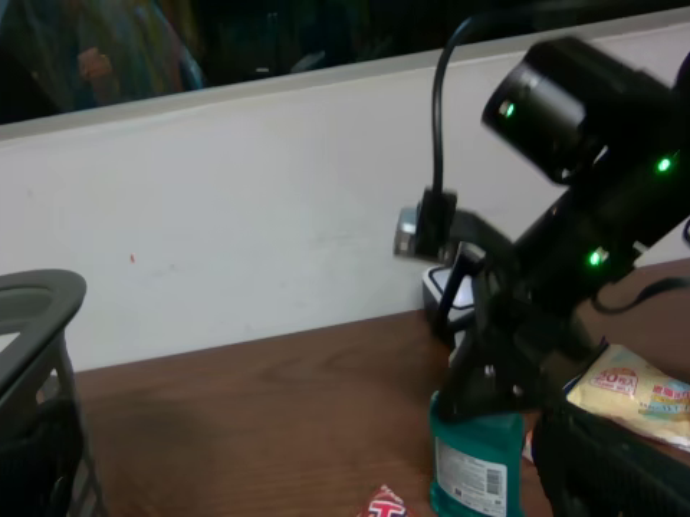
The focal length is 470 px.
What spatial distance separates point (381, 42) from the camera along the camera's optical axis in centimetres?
66.6

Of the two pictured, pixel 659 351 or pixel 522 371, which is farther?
pixel 659 351

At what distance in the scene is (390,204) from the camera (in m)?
0.68

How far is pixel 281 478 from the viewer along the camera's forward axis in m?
0.47

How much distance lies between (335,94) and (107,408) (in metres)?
0.52

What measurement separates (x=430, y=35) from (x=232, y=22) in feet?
0.92

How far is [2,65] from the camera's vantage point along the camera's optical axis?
0.59 meters

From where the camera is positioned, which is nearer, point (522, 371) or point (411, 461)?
point (522, 371)

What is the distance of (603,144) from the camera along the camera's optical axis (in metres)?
0.27

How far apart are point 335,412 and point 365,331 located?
177 millimetres

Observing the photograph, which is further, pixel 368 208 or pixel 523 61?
pixel 368 208

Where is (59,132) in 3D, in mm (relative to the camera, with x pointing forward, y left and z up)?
(563, 364, 161)

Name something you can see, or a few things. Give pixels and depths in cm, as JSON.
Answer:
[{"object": "small teal plastic bottle", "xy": [470, 467], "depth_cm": 35.3}]

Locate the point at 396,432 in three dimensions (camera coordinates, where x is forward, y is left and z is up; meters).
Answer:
(0.515, -0.054, -0.190)

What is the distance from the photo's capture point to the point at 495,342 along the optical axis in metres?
0.27

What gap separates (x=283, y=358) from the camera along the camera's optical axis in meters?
0.67

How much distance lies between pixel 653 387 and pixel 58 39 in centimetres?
82.3

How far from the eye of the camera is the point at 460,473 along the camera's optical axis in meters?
0.36
